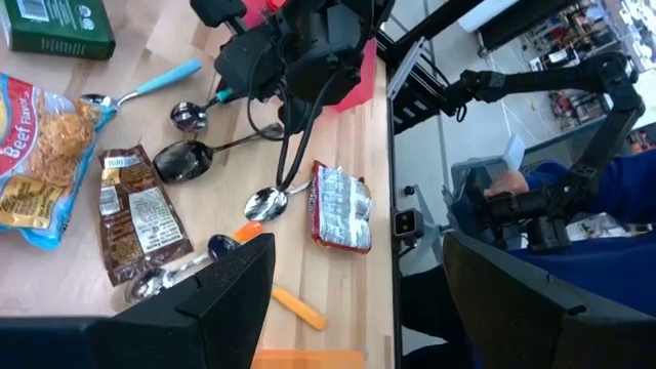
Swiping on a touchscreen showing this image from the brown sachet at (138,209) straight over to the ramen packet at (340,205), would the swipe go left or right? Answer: right
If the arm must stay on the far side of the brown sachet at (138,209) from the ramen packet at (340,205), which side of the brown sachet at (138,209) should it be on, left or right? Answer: left
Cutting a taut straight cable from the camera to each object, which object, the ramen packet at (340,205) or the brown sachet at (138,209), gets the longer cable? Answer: the ramen packet
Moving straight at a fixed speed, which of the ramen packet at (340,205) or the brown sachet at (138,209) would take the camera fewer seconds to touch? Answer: the brown sachet
